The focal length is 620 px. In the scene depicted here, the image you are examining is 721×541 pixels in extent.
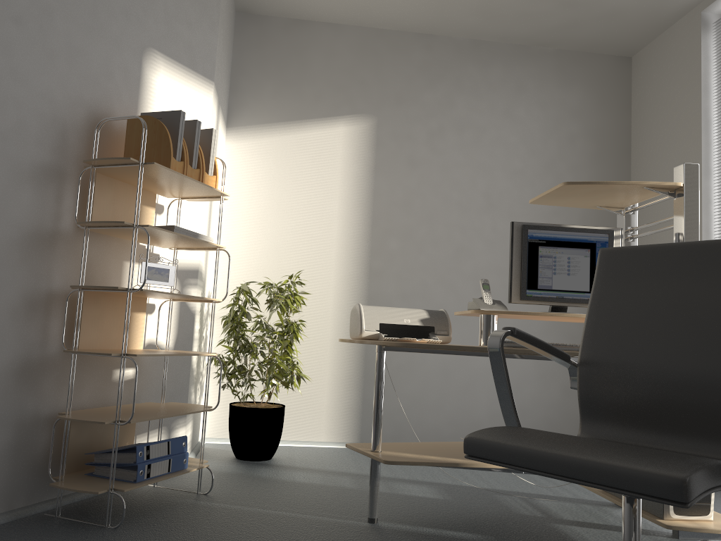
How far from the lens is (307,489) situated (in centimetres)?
302

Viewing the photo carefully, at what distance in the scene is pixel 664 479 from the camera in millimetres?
1087

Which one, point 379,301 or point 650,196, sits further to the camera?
point 379,301

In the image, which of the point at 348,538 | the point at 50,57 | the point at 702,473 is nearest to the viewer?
the point at 702,473

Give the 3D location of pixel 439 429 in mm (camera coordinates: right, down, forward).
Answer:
(543, 1099, 4321)

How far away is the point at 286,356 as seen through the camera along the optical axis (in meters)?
3.82

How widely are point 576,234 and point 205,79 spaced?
2148mm

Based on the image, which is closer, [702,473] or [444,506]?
[702,473]

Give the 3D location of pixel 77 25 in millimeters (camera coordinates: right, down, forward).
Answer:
(-1179, -1023, 2603)

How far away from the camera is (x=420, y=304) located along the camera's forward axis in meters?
4.40

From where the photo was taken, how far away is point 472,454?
4.59 ft

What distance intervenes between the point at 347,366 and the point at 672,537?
225 centimetres

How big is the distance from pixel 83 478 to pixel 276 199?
236cm

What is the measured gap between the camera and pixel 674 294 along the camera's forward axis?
164 centimetres

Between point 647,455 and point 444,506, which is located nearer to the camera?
point 647,455

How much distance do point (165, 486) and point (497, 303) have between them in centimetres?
176

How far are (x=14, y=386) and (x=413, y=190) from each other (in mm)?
2893

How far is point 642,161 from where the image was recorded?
455cm

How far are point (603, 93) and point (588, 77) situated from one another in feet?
0.53

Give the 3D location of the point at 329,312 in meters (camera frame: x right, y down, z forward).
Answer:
(-0.21, 0.29, 4.31)

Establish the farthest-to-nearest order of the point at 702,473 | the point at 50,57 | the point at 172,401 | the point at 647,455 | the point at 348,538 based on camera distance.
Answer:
the point at 172,401, the point at 50,57, the point at 348,538, the point at 647,455, the point at 702,473

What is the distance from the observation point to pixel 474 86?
4609mm

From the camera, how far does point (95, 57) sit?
270 cm
